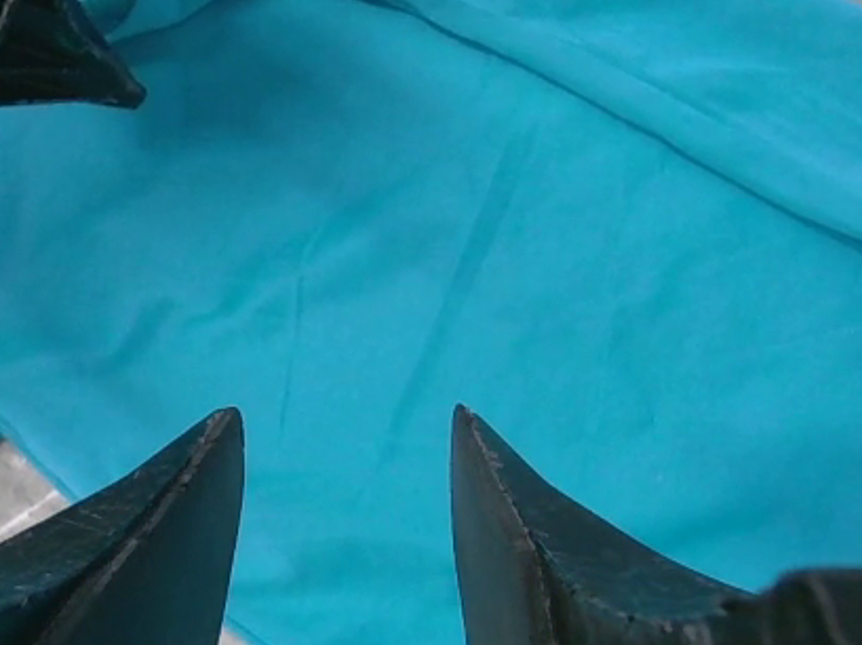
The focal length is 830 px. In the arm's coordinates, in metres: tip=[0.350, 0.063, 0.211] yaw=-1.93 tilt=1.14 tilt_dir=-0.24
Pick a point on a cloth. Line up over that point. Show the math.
Cloth: pixel (485, 144)
Going straight down, the gripper lands at: (485, 490)
Gap right in the picture ~ 0.004 m
Gap up in the picture ~ 0.150 m
Picture right, in the arm's axes = (cos(yaw), sin(yaw)) = (cos(-1.93), sin(-1.93)) = (-0.352, -0.936)
Picture up, in the arm's axes = (-sin(yaw), cos(yaw)) = (0.936, -0.352)
Move = gap right * picture right + gap up * picture up = 0.004 * (-0.352, -0.936) + 0.150 * (0.936, -0.352) = (0.139, -0.057) m
Target = tip + move = (0.350, 0.063) + (0.139, -0.057) = (0.489, 0.006) m
Distance to move = sqrt(0.139**2 + (-0.057)**2) = 0.150 m
Lined up before moving (within 0.02 m)? 0.150 >= 0.02, so no
